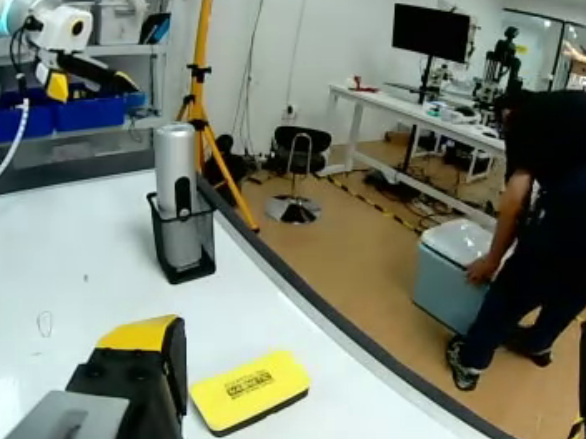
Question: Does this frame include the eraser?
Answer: Yep.

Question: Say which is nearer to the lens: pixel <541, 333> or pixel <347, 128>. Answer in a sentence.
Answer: Between pixel <541, 333> and pixel <347, 128>, the one closer to the camera is pixel <541, 333>.

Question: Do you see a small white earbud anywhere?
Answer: Nope.

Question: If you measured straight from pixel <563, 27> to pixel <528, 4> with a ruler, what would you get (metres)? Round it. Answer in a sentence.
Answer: A straight line from pixel <563, 27> to pixel <528, 4> would be 0.7 m long.

